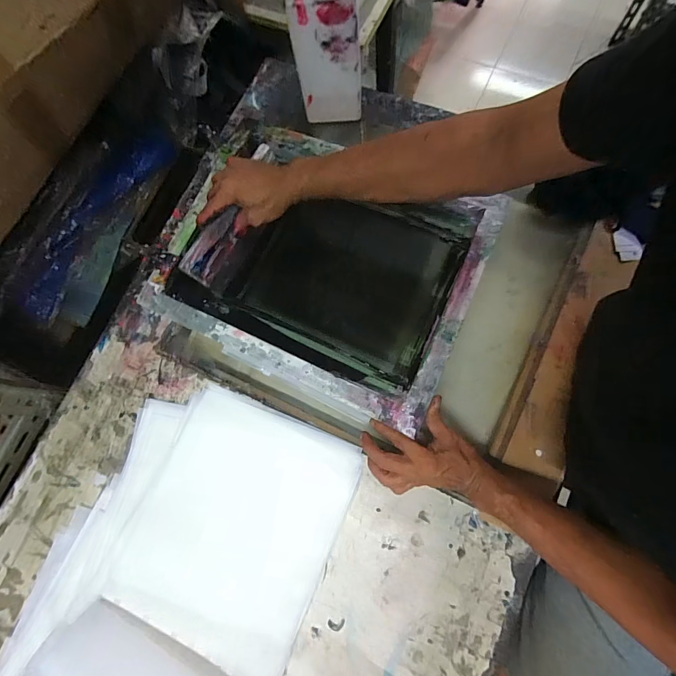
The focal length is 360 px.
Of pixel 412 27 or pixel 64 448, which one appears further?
pixel 412 27

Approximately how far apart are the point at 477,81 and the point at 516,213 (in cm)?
163.5

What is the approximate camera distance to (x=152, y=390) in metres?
0.555

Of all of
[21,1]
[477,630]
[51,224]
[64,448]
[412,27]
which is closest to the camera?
[21,1]

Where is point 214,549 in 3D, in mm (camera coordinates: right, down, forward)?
(-167, 286, 490)

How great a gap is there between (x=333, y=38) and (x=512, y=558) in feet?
2.398

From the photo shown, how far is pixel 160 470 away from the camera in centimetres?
52.4

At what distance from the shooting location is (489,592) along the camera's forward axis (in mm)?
461

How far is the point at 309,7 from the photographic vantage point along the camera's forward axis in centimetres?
44.9

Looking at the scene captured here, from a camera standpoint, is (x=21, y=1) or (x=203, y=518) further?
(x=203, y=518)

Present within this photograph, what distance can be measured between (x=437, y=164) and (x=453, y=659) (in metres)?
0.592

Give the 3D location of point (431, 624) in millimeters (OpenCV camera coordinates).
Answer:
(119, 365, 461)

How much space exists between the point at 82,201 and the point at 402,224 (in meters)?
0.662

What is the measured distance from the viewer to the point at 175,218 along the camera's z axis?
614 millimetres

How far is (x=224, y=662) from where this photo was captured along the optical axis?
447 millimetres

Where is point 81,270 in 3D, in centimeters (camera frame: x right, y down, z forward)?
(-54.6, -14.4, 76.9)

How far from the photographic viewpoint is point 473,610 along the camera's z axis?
45.8cm

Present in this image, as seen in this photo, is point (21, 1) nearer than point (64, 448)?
Yes

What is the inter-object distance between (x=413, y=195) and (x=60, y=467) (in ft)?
2.064

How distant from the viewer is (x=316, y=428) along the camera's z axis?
1.723ft

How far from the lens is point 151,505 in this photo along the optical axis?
0.507m

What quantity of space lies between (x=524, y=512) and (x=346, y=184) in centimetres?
42.5

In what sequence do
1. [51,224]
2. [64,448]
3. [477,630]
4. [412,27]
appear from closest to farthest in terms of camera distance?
[477,630], [64,448], [51,224], [412,27]
